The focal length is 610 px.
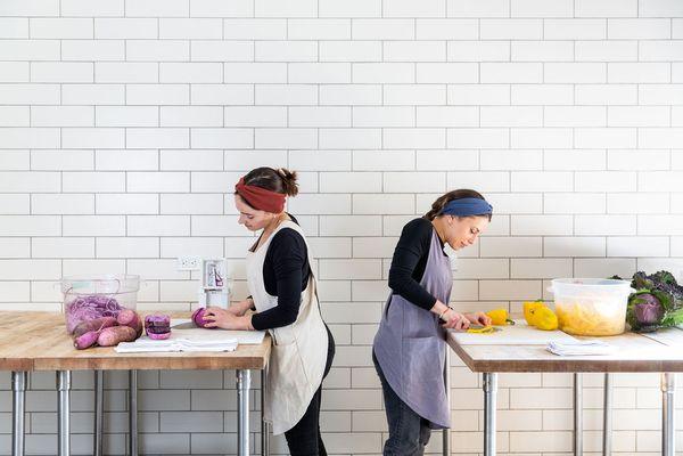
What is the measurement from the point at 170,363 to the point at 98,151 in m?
1.74

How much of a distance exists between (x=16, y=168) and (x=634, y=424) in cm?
384

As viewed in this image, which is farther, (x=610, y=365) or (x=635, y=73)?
(x=635, y=73)

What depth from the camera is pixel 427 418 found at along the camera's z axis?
268 centimetres

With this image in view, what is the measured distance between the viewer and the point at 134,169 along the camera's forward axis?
345 cm

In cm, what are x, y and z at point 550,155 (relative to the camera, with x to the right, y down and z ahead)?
(120, -42, 349)

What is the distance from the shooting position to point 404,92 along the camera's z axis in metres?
3.46

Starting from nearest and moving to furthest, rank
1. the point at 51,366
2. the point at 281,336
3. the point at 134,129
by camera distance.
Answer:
the point at 51,366, the point at 281,336, the point at 134,129

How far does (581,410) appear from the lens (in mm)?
3416

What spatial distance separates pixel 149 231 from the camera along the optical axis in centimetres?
346

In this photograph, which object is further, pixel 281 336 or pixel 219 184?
pixel 219 184

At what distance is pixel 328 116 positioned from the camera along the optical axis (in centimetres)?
346

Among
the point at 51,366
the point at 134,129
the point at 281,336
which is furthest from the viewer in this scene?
the point at 134,129

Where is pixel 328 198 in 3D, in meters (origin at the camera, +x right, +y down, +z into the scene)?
(-0.08, -0.17, 3.47)

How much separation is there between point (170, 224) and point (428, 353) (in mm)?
1666

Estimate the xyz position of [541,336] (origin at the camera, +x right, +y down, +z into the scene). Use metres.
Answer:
(0.87, 0.47, 2.63)

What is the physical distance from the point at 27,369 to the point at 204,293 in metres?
0.95

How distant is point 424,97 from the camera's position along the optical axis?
3469 millimetres

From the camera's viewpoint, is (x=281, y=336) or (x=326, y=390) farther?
(x=326, y=390)

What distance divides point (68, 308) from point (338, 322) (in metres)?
1.50

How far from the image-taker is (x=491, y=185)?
11.5 ft

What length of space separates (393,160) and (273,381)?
1.45 meters

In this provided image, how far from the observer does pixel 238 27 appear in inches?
135
